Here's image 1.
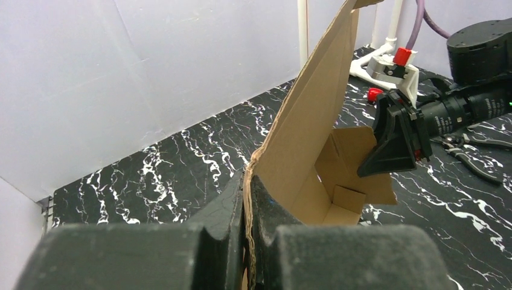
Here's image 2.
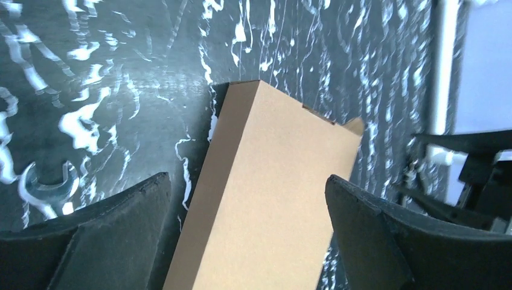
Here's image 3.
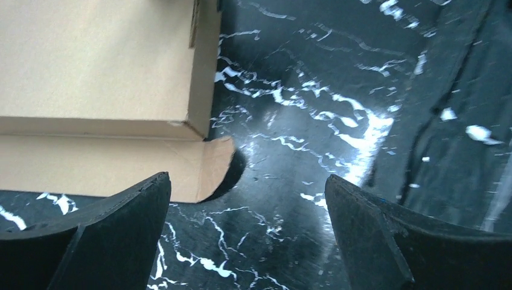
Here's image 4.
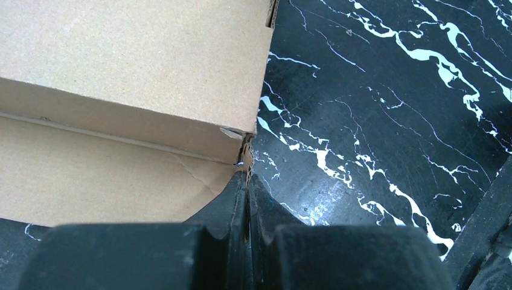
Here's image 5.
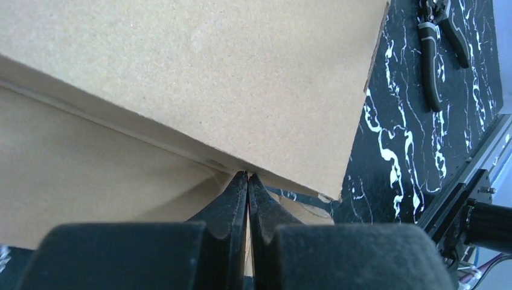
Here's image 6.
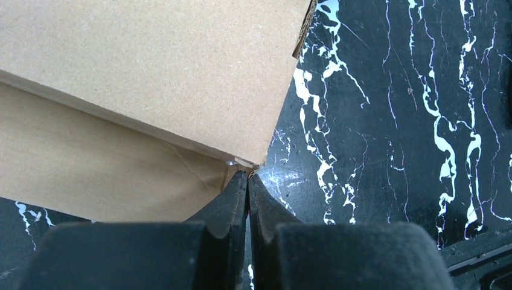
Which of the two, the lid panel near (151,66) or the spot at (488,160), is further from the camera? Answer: The spot at (488,160).
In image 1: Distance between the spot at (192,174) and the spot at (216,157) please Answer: 7.5 centimeters.
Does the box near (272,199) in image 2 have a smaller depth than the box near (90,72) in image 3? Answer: No.
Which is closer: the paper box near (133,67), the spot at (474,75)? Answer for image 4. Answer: The paper box near (133,67).
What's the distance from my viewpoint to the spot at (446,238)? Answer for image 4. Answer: 18.2 centimeters.
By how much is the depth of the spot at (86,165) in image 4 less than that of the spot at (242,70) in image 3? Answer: 10.1 centimeters.
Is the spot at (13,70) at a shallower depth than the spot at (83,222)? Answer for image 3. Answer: No.
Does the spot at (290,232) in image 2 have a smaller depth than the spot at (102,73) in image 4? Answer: No.
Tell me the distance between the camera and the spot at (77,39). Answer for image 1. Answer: 54.5 centimeters.
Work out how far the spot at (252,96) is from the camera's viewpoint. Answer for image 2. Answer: 24.5 centimeters.
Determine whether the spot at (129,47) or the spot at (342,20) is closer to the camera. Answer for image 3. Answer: The spot at (129,47).
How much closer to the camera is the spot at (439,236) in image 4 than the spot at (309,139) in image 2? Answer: 10.8 centimeters.
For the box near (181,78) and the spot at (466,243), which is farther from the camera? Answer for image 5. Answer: The spot at (466,243).
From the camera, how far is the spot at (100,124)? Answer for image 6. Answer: 16.5 centimeters.
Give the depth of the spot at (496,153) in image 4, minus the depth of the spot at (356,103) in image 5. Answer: 6.9 centimeters.
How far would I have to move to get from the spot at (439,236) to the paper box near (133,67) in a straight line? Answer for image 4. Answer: 22.2 centimeters.
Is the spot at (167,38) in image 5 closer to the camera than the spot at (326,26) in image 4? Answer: Yes.
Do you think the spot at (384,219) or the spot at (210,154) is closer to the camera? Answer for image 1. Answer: The spot at (384,219).
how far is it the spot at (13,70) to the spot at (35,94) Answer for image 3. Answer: 3.3 centimeters.
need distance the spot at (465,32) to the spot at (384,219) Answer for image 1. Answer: 32.3 centimeters.
